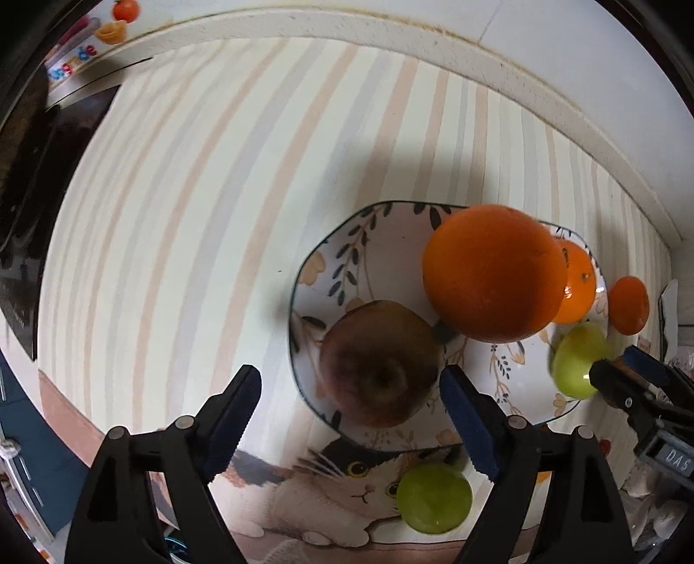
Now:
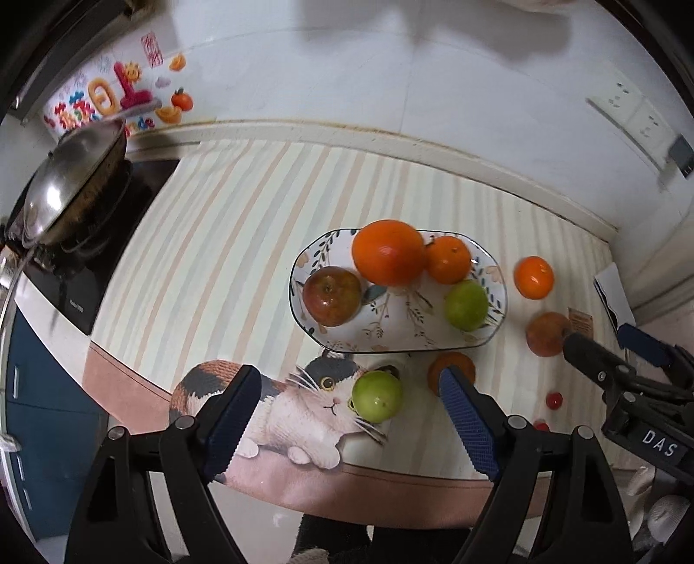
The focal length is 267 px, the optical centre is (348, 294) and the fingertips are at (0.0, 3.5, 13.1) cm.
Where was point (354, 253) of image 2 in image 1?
[427, 268]
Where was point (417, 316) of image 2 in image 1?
[503, 367]
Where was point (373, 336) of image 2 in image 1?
[437, 410]
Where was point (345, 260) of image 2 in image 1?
[395, 265]
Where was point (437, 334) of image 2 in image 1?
[524, 398]
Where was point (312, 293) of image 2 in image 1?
[356, 386]
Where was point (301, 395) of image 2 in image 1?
[317, 483]
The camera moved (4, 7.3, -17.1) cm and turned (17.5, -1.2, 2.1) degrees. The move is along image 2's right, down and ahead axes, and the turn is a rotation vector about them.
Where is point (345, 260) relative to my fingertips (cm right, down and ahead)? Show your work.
In image 1: (395, 265)
Lens distortion: small
With the camera's turn undone = (395, 265) rotated by (-17.5, 1.2, -2.1) degrees = (402, 346)
Shift in y = 346 - 260 = 86 px
Pixels from centre = 346 - 294 = 52 px
Depth = (focal length * move down - pixels from centre * move ahead) / shift = (267 * 7.3 - 52 * (-17.1)) / 86 = (1949.1 - (-889.2)) / 86 = 2838.3 / 86 = 33.0 cm
Right of the camera = (x - centre x) * depth / focal length = (345 - 348) * 33.0 / 267 = -0.4 cm
Down from the camera = (y - centre y) * depth / focal length = (260 - 294) * 33.0 / 267 = -4.2 cm
From the fingertips = (right, down, depth) - fingertips = (-0.4, -4.2, 33.0) - (0.0, 3.5, 13.1) = (-0.4, -7.7, 19.9) cm
Between the fingers? no
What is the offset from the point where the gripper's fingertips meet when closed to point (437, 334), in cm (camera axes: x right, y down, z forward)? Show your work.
In image 1: (524, 398)
Lens distortion: too large to triangulate
Depth ≈ 30.2 cm
Right of the camera ≈ 10.5 cm
Down from the camera ≈ 4.8 cm
From the fingertips = (right, down, depth) - fingertips = (10.5, 4.8, 30.2) - (0.0, 3.5, 13.1) = (10.5, 1.3, 17.1) cm
Between the fingers? no
